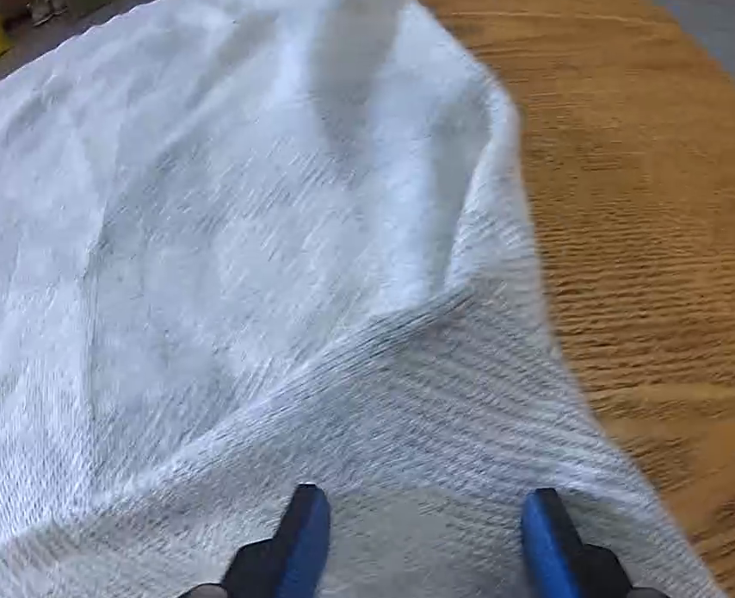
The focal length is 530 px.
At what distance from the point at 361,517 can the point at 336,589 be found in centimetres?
1.9

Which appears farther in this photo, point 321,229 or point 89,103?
point 89,103

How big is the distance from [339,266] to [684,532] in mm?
130

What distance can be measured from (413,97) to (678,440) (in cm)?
16.8

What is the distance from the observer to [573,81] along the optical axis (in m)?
0.220

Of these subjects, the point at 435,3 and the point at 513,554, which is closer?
the point at 513,554

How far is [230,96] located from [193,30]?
0.101m

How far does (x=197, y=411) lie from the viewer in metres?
0.150

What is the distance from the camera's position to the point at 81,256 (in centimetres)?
19.7

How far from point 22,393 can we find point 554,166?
0.715 feet

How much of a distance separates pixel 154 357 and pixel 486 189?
123mm

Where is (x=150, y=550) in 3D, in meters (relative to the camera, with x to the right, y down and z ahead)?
(-0.060, 0.065, 0.122)

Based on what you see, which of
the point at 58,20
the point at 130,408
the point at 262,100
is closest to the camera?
the point at 130,408

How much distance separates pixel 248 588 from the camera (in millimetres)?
78

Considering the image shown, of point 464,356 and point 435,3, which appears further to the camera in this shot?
point 435,3

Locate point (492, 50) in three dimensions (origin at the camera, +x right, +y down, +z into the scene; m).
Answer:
(0.059, -0.127, 0.241)

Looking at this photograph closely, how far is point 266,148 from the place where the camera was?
20.9cm

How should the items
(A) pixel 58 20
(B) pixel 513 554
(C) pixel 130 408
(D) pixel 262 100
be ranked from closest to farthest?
(B) pixel 513 554, (C) pixel 130 408, (D) pixel 262 100, (A) pixel 58 20

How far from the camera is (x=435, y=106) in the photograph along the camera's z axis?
208 millimetres

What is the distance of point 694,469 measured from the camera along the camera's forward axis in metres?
0.121

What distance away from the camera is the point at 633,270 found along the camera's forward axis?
15.9 centimetres

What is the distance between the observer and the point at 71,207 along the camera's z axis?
0.218 metres

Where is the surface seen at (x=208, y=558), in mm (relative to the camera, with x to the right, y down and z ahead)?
(-42, 65, 119)
